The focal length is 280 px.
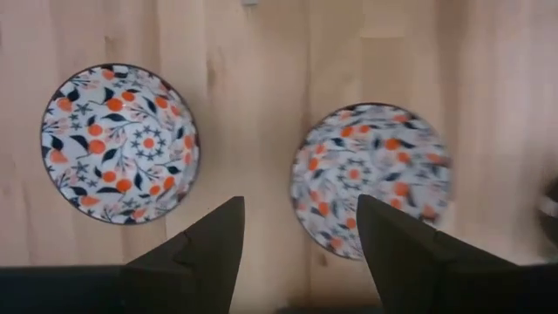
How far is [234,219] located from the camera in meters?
0.086

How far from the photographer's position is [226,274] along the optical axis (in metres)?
0.079

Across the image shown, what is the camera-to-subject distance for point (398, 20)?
0.816ft

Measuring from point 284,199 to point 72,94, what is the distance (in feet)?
0.631

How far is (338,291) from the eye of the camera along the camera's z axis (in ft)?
0.909

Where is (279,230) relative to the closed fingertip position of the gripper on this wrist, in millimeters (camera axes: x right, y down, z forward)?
(-8, 51, 162)

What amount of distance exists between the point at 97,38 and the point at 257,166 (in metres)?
0.185

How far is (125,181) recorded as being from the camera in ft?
0.816

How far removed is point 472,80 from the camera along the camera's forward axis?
25.3 centimetres

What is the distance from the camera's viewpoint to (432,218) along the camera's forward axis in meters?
0.219

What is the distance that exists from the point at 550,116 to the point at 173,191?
34.1cm

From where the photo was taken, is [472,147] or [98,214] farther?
[472,147]

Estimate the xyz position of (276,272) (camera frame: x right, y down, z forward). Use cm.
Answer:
(0.0, 11.2, 27.6)

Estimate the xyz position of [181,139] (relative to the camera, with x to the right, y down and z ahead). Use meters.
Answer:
(-0.083, -0.017, 0.246)

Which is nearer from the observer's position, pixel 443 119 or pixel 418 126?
pixel 418 126

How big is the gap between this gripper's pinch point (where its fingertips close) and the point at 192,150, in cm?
15.0

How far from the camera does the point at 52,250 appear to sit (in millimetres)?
278

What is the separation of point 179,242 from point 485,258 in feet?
0.227

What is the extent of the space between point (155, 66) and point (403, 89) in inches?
8.89

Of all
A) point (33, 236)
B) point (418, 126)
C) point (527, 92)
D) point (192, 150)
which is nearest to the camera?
point (418, 126)

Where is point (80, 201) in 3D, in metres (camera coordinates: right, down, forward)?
(-0.155, 0.034, 0.221)

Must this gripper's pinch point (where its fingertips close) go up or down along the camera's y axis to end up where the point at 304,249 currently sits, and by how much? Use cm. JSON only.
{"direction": "down", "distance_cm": 7.0}

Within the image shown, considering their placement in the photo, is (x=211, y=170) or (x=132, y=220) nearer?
(x=132, y=220)

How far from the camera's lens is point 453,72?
25.2 cm

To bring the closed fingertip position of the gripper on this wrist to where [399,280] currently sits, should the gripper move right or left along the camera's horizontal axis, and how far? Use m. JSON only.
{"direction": "right", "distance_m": 0.023}

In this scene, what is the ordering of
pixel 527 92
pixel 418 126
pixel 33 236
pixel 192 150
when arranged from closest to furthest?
1. pixel 418 126
2. pixel 192 150
3. pixel 527 92
4. pixel 33 236

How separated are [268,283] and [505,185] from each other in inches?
9.60
